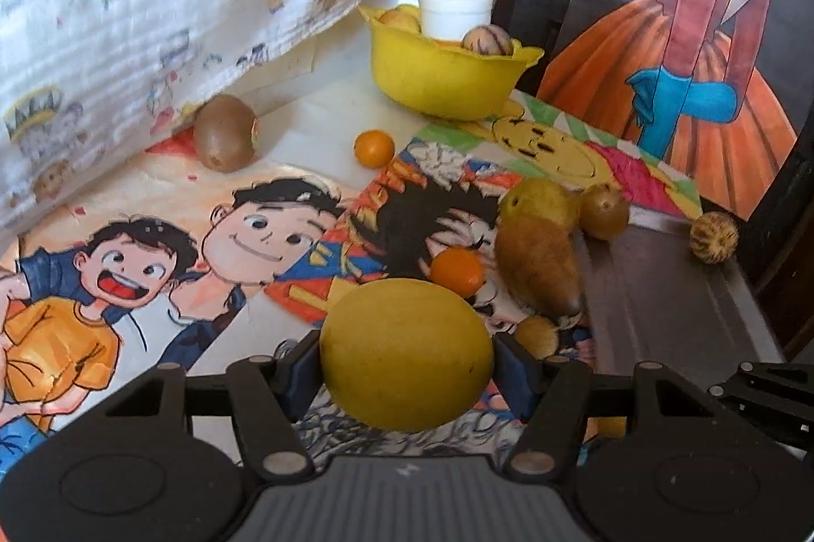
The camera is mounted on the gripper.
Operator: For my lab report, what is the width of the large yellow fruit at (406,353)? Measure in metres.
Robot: Looks like 0.054 m.
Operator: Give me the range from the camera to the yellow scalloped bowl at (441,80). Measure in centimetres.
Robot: Its depth is about 41.4 cm.
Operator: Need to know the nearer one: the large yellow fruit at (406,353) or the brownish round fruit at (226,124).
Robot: The large yellow fruit, by the look of it.
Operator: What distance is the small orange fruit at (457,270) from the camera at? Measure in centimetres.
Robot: It's 25.1 cm away.
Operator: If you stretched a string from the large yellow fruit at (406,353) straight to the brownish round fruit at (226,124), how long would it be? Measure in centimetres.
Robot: roughly 24.2 cm
